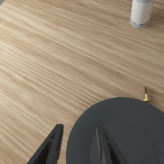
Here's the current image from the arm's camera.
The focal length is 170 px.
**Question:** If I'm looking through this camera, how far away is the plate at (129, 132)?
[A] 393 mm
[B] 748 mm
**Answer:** [A]

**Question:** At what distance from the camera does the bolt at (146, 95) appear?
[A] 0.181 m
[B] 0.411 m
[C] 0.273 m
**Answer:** [B]

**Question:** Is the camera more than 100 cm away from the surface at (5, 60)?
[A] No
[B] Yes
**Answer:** [A]

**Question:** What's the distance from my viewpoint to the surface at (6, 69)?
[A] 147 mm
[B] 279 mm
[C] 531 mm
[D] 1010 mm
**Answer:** [C]

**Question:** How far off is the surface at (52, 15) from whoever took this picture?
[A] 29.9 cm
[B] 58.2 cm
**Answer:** [B]

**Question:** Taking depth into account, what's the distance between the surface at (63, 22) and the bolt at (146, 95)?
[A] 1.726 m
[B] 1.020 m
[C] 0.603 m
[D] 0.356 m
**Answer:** [D]

